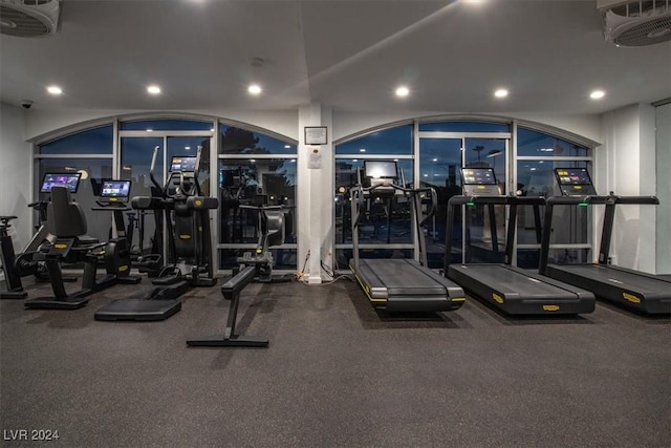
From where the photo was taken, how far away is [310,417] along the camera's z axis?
172cm

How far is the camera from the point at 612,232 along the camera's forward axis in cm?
549

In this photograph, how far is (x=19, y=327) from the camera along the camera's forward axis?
2.98 m

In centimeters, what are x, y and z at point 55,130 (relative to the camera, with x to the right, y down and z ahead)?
(-493, -164, 541)

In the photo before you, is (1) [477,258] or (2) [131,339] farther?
(1) [477,258]

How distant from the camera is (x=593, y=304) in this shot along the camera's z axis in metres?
3.20

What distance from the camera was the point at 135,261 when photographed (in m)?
4.92

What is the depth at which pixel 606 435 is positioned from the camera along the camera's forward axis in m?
1.57

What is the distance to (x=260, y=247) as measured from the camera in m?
4.57

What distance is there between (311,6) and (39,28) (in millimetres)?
2307

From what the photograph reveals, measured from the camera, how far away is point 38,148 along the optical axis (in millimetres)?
5613

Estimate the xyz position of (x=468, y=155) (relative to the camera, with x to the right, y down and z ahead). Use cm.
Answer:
(245, -126, 568)

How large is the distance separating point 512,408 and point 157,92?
5435 millimetres

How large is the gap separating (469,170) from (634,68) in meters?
2.20

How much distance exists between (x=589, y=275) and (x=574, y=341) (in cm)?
198

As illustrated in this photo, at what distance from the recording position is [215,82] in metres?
4.13

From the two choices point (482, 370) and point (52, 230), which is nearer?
point (482, 370)

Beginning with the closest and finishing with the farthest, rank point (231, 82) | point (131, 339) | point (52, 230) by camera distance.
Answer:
point (131, 339)
point (52, 230)
point (231, 82)

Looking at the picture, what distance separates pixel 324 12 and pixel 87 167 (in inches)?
212

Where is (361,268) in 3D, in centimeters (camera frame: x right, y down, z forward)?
(36, 61, 430)

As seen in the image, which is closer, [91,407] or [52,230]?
[91,407]

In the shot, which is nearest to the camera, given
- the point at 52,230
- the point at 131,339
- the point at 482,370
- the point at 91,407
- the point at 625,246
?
the point at 91,407

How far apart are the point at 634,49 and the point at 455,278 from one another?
10.9ft
